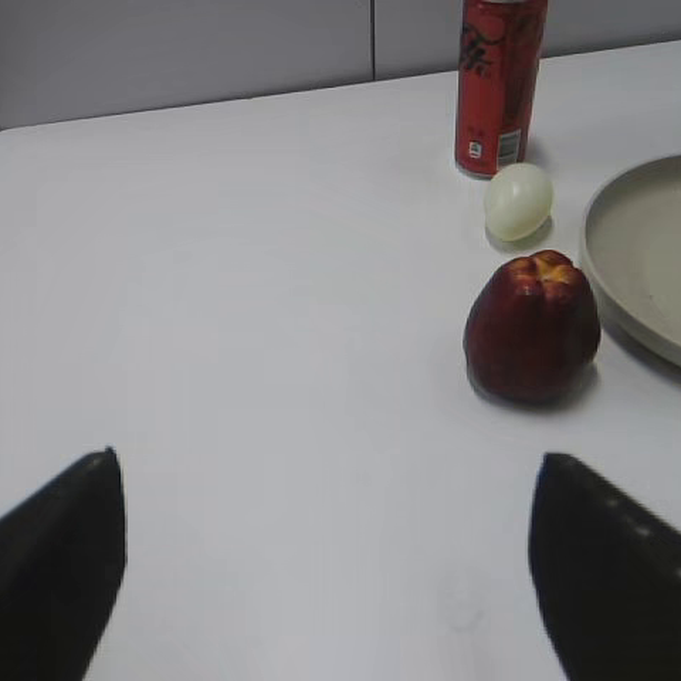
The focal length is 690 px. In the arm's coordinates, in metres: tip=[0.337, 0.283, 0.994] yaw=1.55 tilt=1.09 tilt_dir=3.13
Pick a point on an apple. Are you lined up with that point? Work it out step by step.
Apple: at (532, 328)
Where the gripper would land, going straight down: below the image
Offset right in the image ≈ 0.108 m
Offset up in the image ≈ 0.185 m
Image right, in the arm's axes = (cos(yaw), sin(yaw)) = (cos(1.55), sin(1.55)) = (0.021, 1.000)
Image up, in the arm's axes = (-sin(yaw), cos(yaw)) = (-1.000, 0.021)
Move = offset right × image right + offset up × image up = 0.108 × (0.021, 1.000) + 0.185 × (-1.000, 0.021) = (-0.183, 0.112) m
Goal = tip + move = (0.337, 0.283) + (-0.183, 0.112) = (0.154, 0.395) m
Length of the move = √((-0.183)² + 0.112²) = 0.215 m
Lined up (within 0.02 m)? 0.215 ≥ 0.02, so no
